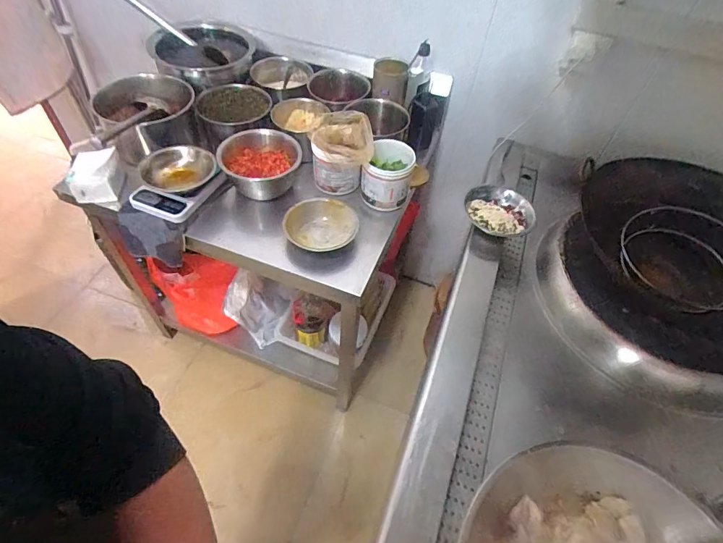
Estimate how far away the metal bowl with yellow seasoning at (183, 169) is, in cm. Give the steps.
Edge pixels: (140, 175), (216, 163)
Actual span ≈ 18.2 cm
Apparent span = √((216 − 140)² + (175 − 163)²) = 77 px
Focal length ≈ 420 px
Distance from the camera = focal length × actual span / apparent span = 420 × 18.2 / 77 = 99.3 cm
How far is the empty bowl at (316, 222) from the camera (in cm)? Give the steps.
Edge pixels: (282, 225), (359, 225)
Actual span ≈ 17.8 cm
Apparent span = 359 − 282 = 77 px
Distance from the camera = focal length × actual span / apparent span = 420 × 17.8 / 77 = 97.1 cm
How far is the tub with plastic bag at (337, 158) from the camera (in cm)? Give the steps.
Edge pixels: (341, 111), (341, 196)
Actual span ≈ 20.6 cm
Apparent span = 196 − 111 = 85 px
Distance from the camera = focal length × actual span / apparent span = 420 × 20.6 / 85 = 101.8 cm
